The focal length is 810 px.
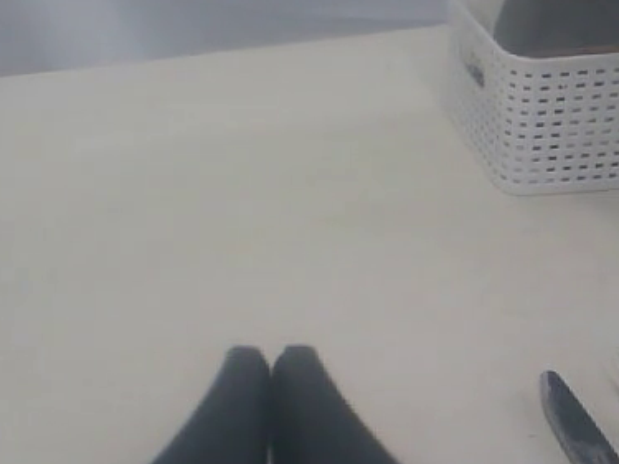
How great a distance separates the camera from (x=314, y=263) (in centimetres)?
44.2

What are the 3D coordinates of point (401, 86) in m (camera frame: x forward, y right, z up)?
(0.608, 0.069, 0.109)

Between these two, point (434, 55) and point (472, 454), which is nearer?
point (472, 454)

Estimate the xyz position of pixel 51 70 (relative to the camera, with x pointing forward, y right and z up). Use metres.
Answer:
(0.684, -0.220, 0.138)

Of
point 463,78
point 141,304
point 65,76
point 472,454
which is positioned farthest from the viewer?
point 65,76

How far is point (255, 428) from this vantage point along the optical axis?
9.2 cm

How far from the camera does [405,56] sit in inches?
25.63

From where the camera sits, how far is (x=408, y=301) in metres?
0.42

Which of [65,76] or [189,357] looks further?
[65,76]

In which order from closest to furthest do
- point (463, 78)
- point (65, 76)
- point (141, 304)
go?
point (141, 304), point (463, 78), point (65, 76)

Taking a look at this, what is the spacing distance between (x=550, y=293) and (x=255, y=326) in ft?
0.49

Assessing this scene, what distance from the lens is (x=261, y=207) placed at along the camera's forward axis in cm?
48.6

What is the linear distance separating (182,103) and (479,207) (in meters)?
0.24

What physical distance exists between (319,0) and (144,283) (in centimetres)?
36.2

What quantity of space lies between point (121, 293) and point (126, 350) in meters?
0.04

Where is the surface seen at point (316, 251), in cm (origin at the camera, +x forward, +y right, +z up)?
(44.9, 0.4, -1.1)

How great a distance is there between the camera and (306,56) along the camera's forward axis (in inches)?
25.89

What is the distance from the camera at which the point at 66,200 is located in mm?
500

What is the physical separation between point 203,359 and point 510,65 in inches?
8.83

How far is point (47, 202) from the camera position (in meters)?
0.50

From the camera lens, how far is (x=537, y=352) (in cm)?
38.5

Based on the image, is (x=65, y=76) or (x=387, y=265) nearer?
(x=387, y=265)

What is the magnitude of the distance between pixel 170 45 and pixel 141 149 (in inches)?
7.85
